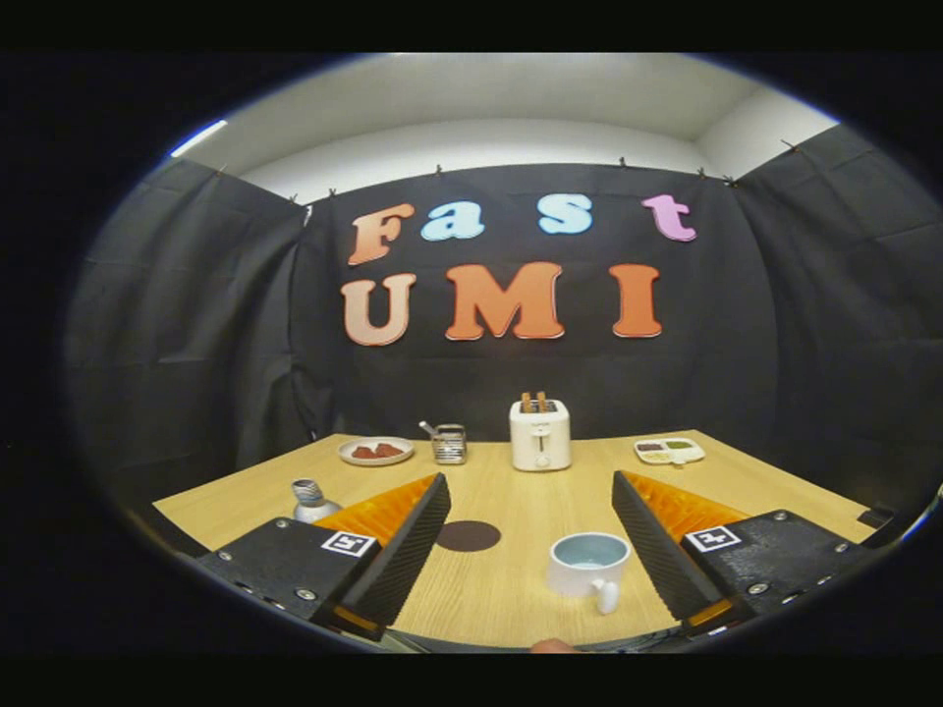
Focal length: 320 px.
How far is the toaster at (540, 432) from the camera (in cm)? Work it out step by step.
Physical span: about 12.0 cm
Endpoints: (510, 432), (569, 432)
Apparent span = 569 - 510 = 59 px
Distance from the camera = focal length * physical span / apparent span = 320 * 12.0 / 59 = 65.1 cm
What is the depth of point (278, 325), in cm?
89.7
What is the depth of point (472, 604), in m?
0.237
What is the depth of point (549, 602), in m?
0.239
